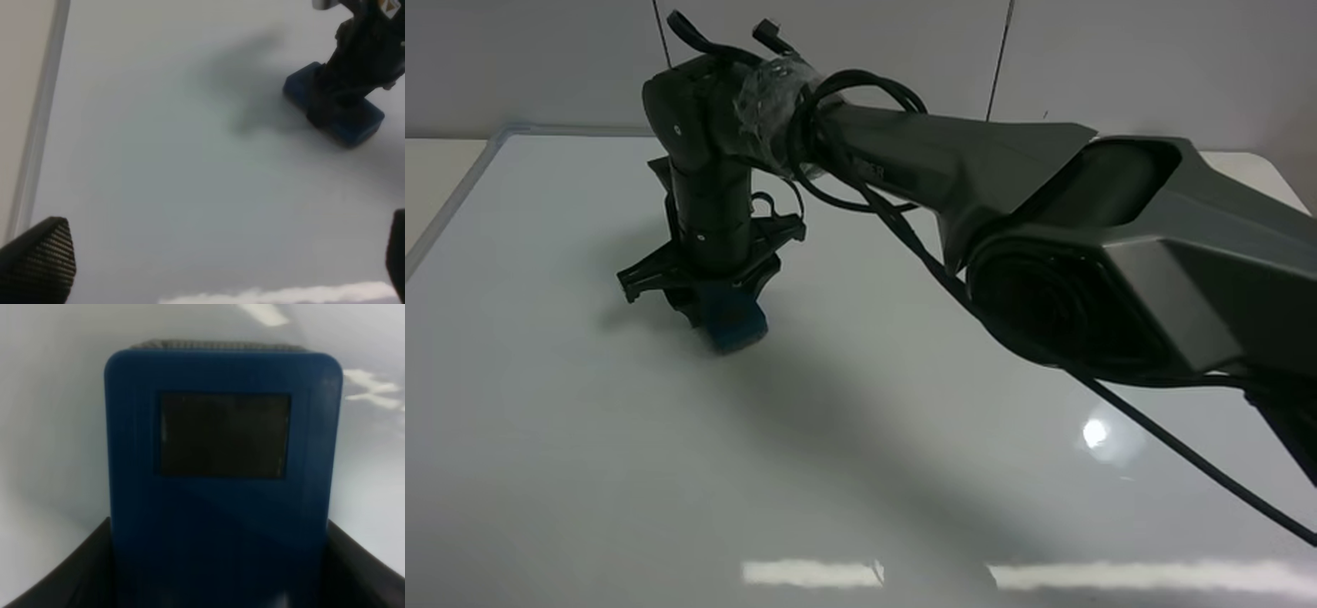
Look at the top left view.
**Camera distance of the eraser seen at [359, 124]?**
16.7 in

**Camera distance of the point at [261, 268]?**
13.5 in

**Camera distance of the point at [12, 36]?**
21.5 in

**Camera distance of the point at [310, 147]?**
17.2 in

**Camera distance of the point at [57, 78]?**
20.7 in

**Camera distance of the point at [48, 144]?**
17.6 in

